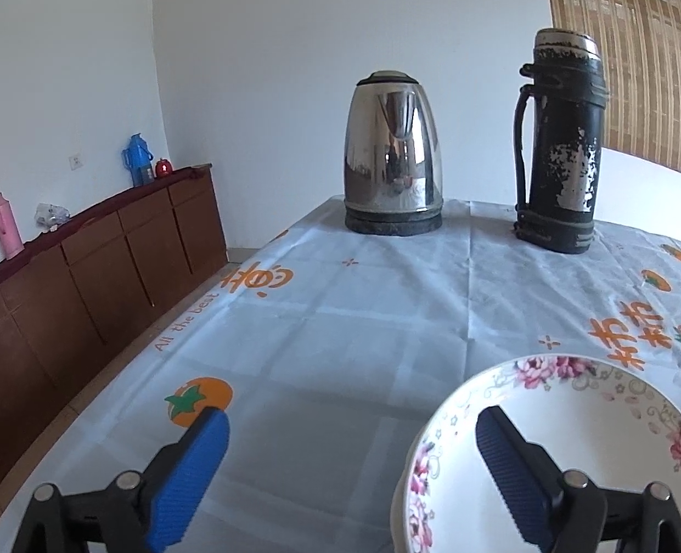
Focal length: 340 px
The steel kettle near column 393, row 163 and the worn black thermos near column 561, row 146 sit about 24.3 cm from each other.
The spot at pixel column 193, row 199 appears at a camera distance of 210.1 cm.
From the look of it, the steel kettle near column 393, row 163 is 46.5 cm from the camera.
Seen from the camera, the spot at pixel column 425, row 39 lies at a depth of 135.7 cm.
In camera coordinates, the worn black thermos near column 561, row 146 has a depth of 36.0 cm.
The camera is separated from the tablecloth near column 333, row 327 by 30.0 cm.
The depth offset of the spot at pixel column 153, row 169 relative to the spot at pixel column 334, row 380 is 186.7 cm.
Straight-line distance, the spot at pixel column 74, row 371 to the tablecloth near column 333, row 327: 178.2 cm.
